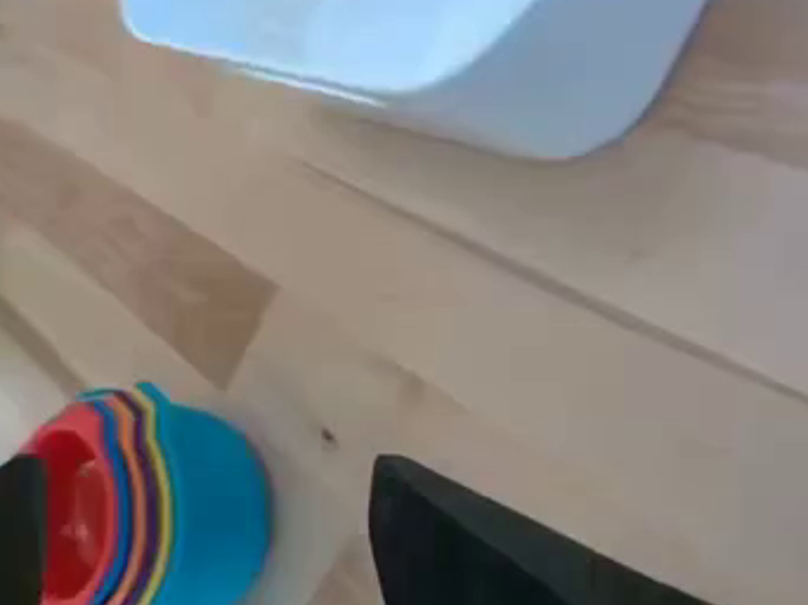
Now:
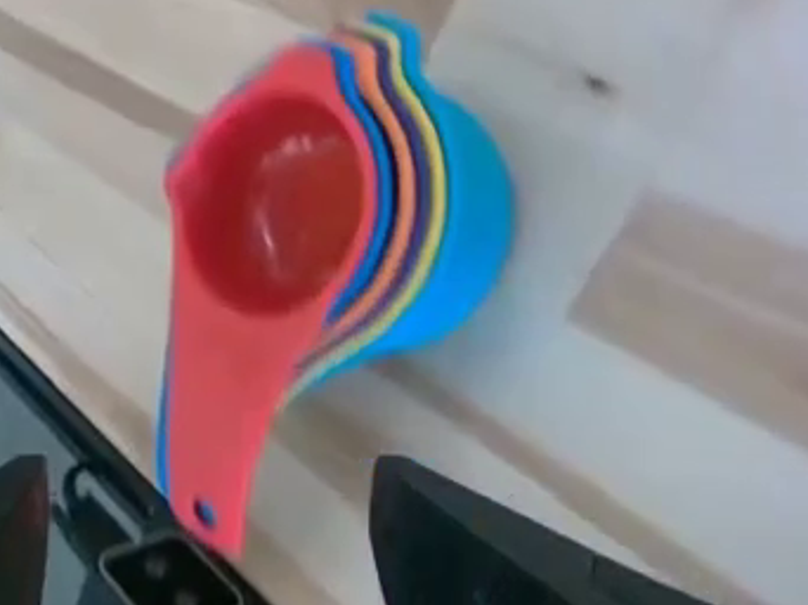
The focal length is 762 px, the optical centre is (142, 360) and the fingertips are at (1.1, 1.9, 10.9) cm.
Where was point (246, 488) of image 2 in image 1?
out of view
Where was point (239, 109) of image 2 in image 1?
[54, 433]
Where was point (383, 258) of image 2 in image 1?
[126, 565]
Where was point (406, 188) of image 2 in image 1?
[141, 518]
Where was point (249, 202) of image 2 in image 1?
[73, 496]
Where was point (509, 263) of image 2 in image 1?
[268, 560]
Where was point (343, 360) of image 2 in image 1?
out of view
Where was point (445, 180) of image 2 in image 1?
[171, 511]
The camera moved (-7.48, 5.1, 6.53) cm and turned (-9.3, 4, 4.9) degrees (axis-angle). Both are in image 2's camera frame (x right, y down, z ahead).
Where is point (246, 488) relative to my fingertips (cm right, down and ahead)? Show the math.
In image 1: out of view, so can't triangulate
Estimated depth ≈ 20.8 cm
Right of the camera = (x - centre x) * depth / focal length = (246 - 142) * 20.8 / 762 = 2.8 cm
Down from the camera = (y - centre y) * depth / focal length = (488 - 360) * 20.8 / 762 = 3.5 cm
From the fingertips = (right, down, depth) - fingertips = (2.8, 3.5, 20.8) - (1.1, 1.9, 10.9) = (1.7, 1.6, 9.9) cm
Would the fingertips close on that exact spot? no
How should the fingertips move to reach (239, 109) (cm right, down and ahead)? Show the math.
In image 1: (54, 433)
Lens distortion: small
With the camera's turn undone = (54, 433) rotated by (9.3, -4, -4.9) degrees = (1, 319)
Disparity in x = 1 - 239 = -238 px
Pixels from centre = 1 - 142 = -141 px
Depth = (focal length * move right - pixels from centre * move ahead) / disparity = (762 * (-7.48) - (-141) * 6.53) / (-238) = (-5699.76 - (-920.73)) / (-238) = -4779.03 / (-238) = 20.1 cm
Right of the camera = (x - centre x) * depth / focal length = (239 - 142) * 20.1 / 762 = 2.6 cm
Down from the camera = (y - centre y) * depth / focal length = (109 - 360) * 20.1 / 762 = -6.6 cm
From the fingertips = (right, down, depth) - fingertips = (2.6, -6.6, 20.1) - (1.1, 1.9, 10.9) = (1.5, -8.5, 9.2) cm
Would the fingertips close on that exact spot? no
